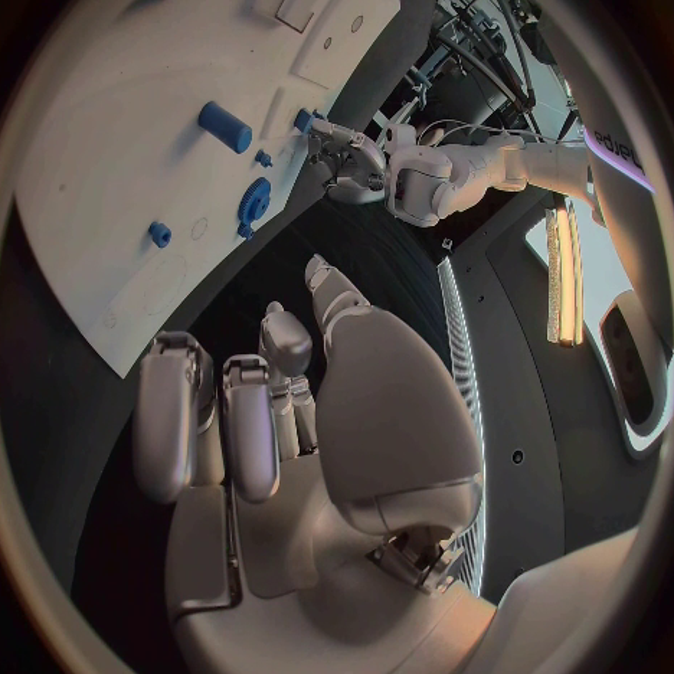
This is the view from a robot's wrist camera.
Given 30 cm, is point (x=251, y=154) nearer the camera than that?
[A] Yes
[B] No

[A] Yes

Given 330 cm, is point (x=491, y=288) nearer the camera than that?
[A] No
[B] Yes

[B] Yes

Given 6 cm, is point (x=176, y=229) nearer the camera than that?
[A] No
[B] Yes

[A] No

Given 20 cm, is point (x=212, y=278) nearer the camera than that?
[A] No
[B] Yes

[A] No

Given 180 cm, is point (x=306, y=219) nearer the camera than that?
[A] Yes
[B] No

[A] Yes

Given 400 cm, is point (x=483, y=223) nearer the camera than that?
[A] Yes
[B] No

[A] Yes

